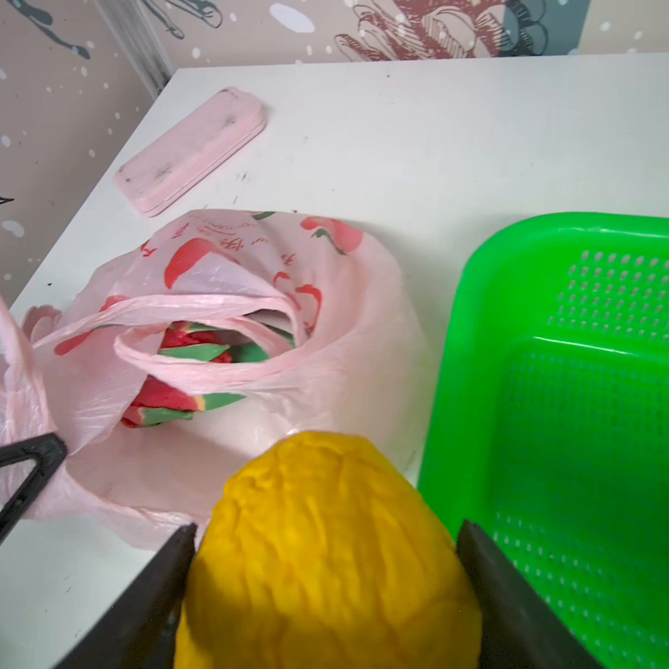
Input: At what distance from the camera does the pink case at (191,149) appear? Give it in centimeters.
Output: 47 cm
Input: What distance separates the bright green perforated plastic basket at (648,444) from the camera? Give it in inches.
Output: 10 in
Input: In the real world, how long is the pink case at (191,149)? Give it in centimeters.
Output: 20 cm
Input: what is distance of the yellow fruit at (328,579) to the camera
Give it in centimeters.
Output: 7 cm
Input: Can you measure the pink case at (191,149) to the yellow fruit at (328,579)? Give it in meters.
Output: 0.51 m
